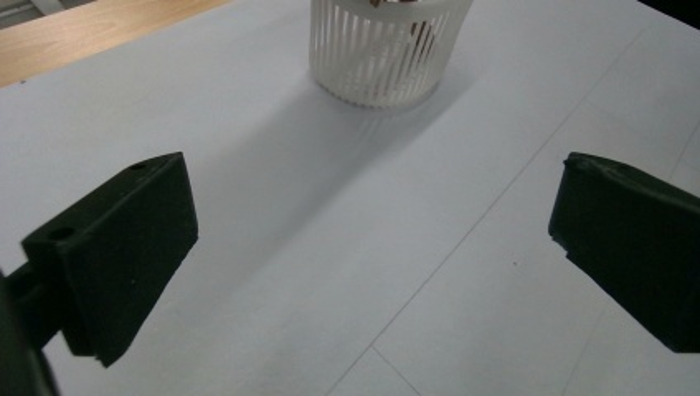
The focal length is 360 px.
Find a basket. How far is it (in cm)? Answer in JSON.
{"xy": [385, 50], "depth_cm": 23.8}
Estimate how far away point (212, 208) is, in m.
0.22
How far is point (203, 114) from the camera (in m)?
0.26
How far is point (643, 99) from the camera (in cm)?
34.7
